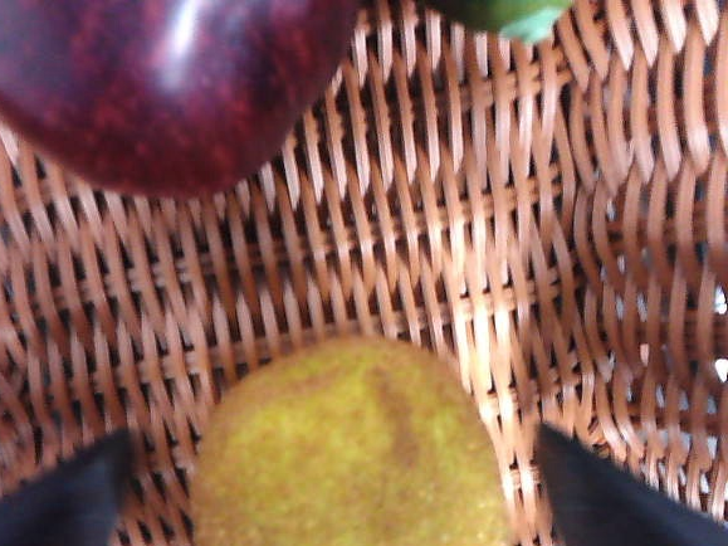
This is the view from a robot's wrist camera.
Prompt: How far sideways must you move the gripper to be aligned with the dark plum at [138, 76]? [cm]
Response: From here, 2.5 cm to the left.

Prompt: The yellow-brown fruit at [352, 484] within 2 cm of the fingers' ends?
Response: No

